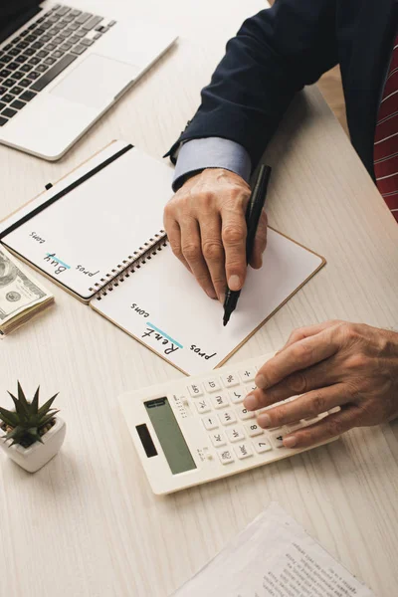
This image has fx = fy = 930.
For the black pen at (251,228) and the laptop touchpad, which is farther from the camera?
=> The laptop touchpad
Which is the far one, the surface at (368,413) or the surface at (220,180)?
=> The surface at (220,180)
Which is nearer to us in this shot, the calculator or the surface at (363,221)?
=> The calculator
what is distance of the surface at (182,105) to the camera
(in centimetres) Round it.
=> About 92 centimetres
